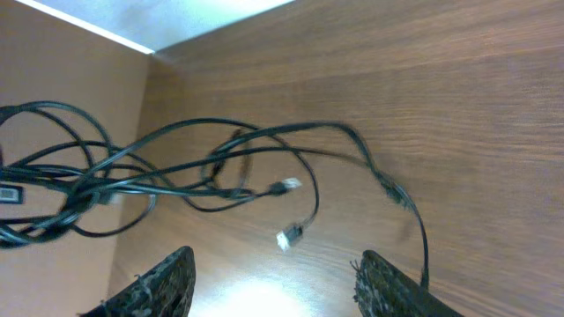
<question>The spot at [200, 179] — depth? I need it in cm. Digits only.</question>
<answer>59.2</answer>
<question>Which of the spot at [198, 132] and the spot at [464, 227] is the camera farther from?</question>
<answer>spot at [198, 132]</answer>
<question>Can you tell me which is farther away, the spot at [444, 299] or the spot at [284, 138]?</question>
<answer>spot at [284, 138]</answer>
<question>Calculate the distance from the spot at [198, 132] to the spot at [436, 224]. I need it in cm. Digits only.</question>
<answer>49.6</answer>
